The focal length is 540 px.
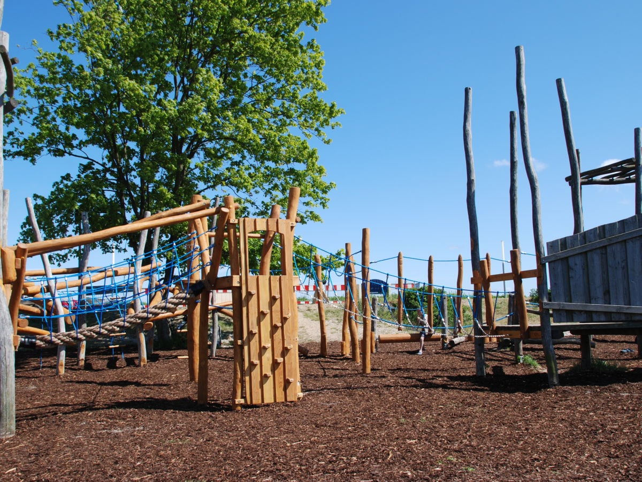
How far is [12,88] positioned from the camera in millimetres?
6242

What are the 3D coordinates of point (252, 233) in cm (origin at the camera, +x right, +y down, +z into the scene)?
(-137, -14, 1086)

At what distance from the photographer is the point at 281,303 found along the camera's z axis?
6914 millimetres

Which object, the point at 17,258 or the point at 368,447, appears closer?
the point at 368,447

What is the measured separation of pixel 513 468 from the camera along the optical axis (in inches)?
165

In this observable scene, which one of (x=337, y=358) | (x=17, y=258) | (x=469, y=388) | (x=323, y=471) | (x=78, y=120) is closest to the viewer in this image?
(x=323, y=471)

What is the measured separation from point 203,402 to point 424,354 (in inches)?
242

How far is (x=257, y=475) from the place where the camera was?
4.13 meters

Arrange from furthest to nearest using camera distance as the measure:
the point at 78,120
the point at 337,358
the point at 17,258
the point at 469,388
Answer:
the point at 78,120
the point at 337,358
the point at 469,388
the point at 17,258

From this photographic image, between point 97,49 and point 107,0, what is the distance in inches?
112

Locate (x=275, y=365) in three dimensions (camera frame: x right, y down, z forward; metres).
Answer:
(-0.57, 1.55, 6.77)

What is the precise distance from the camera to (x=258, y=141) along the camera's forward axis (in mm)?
15039

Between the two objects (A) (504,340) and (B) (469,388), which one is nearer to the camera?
(B) (469,388)

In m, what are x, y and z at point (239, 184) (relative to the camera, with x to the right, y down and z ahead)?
(-2.22, -1.55, 14.88)

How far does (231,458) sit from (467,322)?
63.6 ft

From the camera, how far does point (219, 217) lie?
684 cm

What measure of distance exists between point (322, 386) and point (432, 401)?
1.97 meters

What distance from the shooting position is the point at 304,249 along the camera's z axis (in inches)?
595

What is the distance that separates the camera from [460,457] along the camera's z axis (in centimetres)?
446

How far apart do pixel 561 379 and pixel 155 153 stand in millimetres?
11154

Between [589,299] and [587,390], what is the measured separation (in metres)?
1.23

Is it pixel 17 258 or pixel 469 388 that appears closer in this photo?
pixel 17 258

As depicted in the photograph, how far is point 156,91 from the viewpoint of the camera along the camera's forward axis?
1483 cm
